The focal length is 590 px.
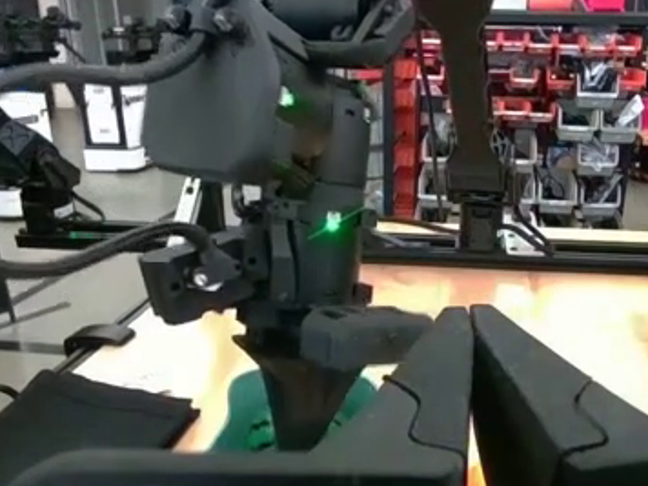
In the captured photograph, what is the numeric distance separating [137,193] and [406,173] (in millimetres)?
1935

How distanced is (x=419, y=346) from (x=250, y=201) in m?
0.228

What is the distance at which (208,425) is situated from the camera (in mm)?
466

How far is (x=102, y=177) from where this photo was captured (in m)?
4.330

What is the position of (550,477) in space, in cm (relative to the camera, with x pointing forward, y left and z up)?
(5.8, -2.3, -2.4)

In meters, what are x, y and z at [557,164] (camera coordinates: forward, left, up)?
(2.237, -0.930, 0.311)

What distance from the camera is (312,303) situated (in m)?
0.299

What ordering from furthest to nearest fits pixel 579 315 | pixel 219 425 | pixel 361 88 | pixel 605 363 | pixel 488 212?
pixel 488 212, pixel 579 315, pixel 605 363, pixel 219 425, pixel 361 88

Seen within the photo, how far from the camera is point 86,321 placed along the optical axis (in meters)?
2.516

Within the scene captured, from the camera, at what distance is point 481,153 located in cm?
66.3

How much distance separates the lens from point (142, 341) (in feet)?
1.973

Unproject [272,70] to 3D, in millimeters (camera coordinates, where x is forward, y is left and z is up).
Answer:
(237, 20, 69)

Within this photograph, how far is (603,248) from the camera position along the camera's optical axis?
0.740 meters

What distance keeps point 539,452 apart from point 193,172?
0.689 feet

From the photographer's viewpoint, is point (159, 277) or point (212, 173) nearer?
point (212, 173)

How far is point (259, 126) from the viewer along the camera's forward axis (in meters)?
0.240

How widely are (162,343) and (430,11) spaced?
403 mm

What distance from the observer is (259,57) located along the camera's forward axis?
0.237 m

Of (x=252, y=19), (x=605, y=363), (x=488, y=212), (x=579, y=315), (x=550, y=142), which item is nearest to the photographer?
(x=252, y=19)

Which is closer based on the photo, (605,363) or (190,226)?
(190,226)

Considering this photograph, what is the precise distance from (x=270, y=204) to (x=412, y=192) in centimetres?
247.2

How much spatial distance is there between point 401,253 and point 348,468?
73.0cm

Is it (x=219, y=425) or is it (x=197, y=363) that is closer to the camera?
(x=219, y=425)
